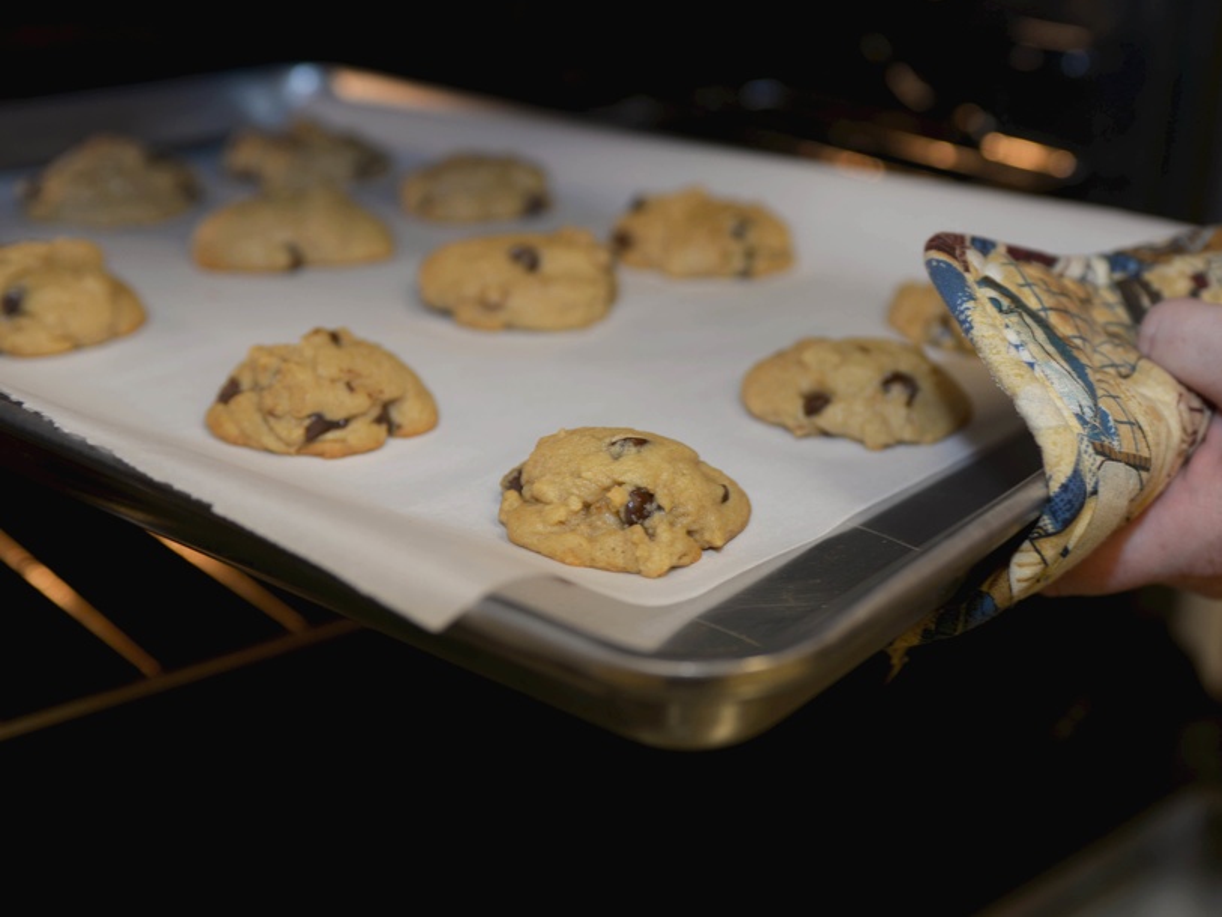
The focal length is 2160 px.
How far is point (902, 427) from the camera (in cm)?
66.3
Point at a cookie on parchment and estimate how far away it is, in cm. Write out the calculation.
Location: (620, 502)
Endpoints: (502, 493), (749, 511)
Apparent span = √((749 - 502)² + (511 - 493)²) = 248 px
Physical span ≈ 6.8 cm
Depth = focal length · physical span / apparent span = 2160 · 6.8 / 248 = 59.2 cm
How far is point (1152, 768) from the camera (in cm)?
77.3
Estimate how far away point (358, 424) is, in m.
0.651
